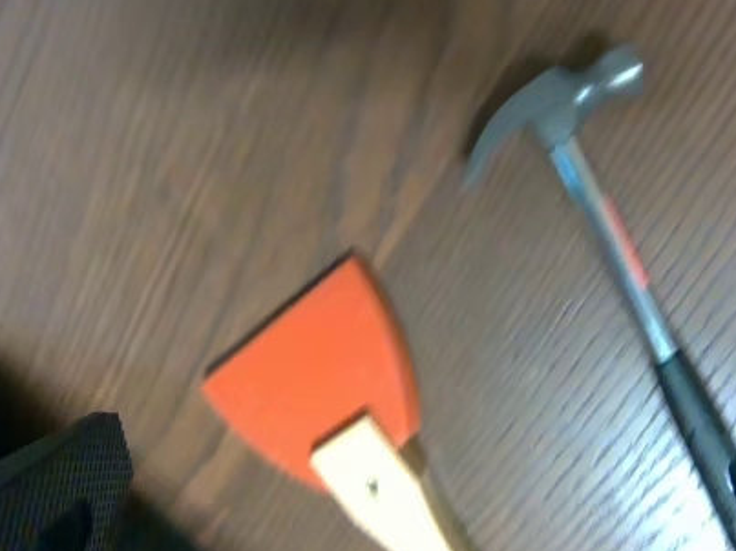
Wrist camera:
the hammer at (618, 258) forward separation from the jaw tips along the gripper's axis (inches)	4
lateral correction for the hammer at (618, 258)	right
